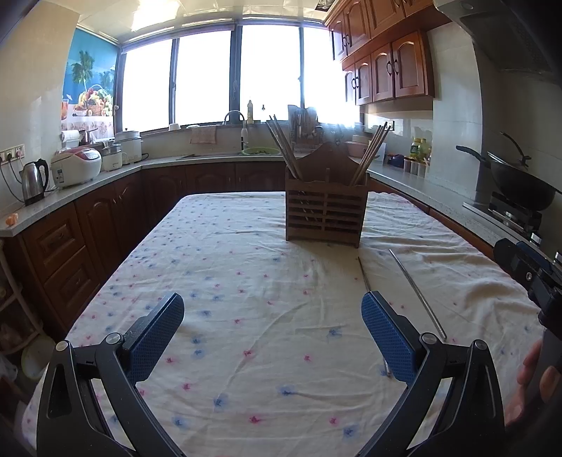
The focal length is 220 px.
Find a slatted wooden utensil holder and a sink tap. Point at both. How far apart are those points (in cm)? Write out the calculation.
Slatted wooden utensil holder: pixel (322, 208), depth ~ 36.9 cm
Sink tap: pixel (244, 130), depth ~ 167.1 cm
Offset in the image plane ~ 85.1 cm
Depth offset = 167.1 - 36.9 = 130.2 cm
Distance = sqrt(offset in the image plane**2 + depth offset**2) = sqrt(85.1**2 + 130.2**2) = 155.5 cm
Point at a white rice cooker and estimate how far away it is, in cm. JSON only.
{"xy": [129, 140], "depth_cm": 145.0}
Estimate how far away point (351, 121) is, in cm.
188.8
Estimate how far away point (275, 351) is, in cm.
18.9
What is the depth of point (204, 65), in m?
1.64
